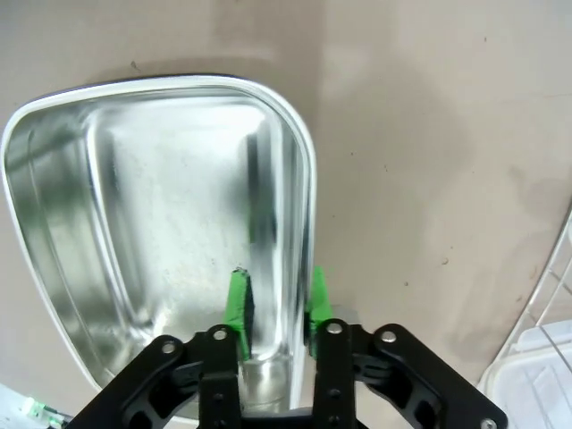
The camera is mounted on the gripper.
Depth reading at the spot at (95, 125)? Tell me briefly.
The camera is 14.6 centimetres from the spot at (95, 125).

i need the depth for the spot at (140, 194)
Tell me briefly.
About 16.2 centimetres.

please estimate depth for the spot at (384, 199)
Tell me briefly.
The depth is 15.9 centimetres.

